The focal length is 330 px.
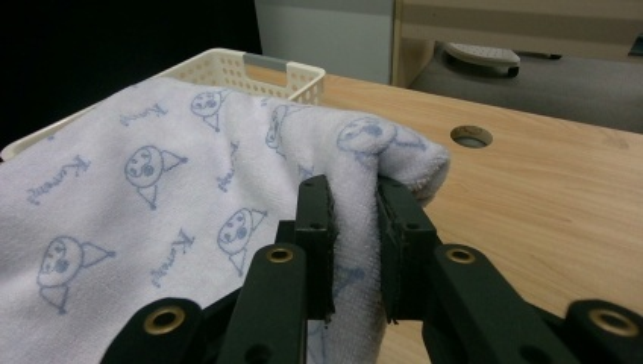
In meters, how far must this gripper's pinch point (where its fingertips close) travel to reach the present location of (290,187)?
0.024

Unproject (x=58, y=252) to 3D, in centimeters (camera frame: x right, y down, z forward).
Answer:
(-9.8, 2.6, 12.2)

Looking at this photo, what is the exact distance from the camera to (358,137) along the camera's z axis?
97mm

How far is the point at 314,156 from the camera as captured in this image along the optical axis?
4.63 inches

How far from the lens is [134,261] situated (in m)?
0.127

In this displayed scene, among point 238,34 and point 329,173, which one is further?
point 238,34

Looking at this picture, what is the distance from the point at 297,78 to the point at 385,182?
0.347 m

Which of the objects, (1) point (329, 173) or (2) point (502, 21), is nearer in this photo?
(1) point (329, 173)

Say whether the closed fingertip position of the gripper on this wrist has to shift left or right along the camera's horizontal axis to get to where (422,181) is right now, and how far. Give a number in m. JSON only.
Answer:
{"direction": "right", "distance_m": 0.024}

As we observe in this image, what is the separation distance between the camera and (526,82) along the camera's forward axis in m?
1.592

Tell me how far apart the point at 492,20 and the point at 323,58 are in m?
0.738

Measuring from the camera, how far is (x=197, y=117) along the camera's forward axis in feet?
0.547

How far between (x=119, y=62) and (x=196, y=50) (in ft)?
0.965

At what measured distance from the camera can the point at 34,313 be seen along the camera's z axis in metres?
0.112

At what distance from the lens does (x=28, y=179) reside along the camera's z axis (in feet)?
0.440

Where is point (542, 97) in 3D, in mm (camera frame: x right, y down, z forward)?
(1009, -386, 1483)

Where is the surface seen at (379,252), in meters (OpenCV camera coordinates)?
(0.016, 0.019, 0.091)

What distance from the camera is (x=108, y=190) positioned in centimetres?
13.8

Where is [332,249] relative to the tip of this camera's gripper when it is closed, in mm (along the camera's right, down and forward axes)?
(-6, 10, -23)

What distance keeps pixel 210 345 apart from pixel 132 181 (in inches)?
4.25

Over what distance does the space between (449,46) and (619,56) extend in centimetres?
82.9

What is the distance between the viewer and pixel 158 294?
0.387ft

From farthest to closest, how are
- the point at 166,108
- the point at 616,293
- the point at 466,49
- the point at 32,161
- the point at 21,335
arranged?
the point at 466,49, the point at 616,293, the point at 166,108, the point at 32,161, the point at 21,335

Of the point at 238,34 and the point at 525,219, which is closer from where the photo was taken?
the point at 525,219

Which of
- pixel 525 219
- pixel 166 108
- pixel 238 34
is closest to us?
pixel 166 108

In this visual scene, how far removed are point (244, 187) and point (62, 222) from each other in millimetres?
70

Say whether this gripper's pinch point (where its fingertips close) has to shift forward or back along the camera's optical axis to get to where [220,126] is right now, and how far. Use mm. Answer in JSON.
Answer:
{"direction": "forward", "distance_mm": 50}
